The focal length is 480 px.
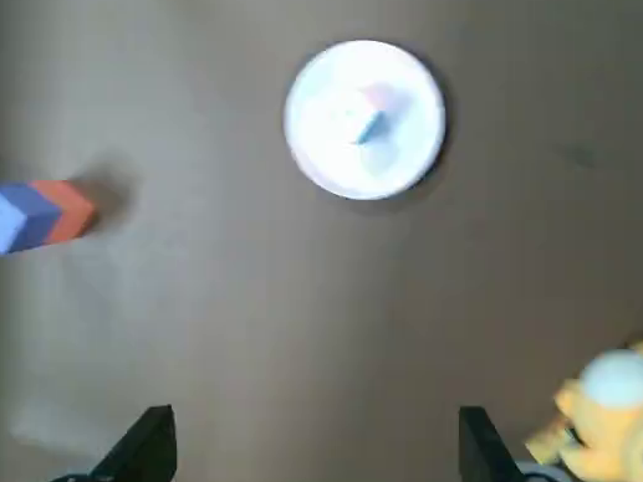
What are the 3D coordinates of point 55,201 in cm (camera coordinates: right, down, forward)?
(-34.0, -5.0, 63.2)

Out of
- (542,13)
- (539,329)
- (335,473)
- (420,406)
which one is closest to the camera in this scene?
(542,13)

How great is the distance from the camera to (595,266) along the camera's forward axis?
1.854ft

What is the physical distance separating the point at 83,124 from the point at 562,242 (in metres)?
0.641

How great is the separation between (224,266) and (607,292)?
490 millimetres

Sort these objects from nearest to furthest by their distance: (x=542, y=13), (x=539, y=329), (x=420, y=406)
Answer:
(x=542, y=13) → (x=539, y=329) → (x=420, y=406)

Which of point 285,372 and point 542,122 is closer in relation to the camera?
point 542,122

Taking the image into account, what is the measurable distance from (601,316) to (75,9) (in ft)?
2.546

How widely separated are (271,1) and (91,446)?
0.695 metres

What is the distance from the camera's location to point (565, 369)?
23.32 inches

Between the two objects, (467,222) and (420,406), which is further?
(420,406)

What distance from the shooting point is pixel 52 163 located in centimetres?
68.4

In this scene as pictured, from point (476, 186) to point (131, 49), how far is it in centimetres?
47.5

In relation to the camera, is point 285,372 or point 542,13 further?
point 285,372

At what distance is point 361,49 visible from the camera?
564 mm

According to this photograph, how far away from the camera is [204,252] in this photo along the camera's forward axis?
66.2 centimetres

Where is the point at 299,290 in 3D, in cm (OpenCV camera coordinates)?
(-2.9, 6.5, 64.5)

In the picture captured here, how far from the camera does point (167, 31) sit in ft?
2.036

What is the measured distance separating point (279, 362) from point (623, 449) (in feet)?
1.362

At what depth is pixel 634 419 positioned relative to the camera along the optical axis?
45.1 centimetres

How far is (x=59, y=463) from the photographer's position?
0.770m

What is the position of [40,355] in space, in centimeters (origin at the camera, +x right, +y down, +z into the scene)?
(-42.2, 17.3, 74.3)

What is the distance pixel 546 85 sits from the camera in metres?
0.543
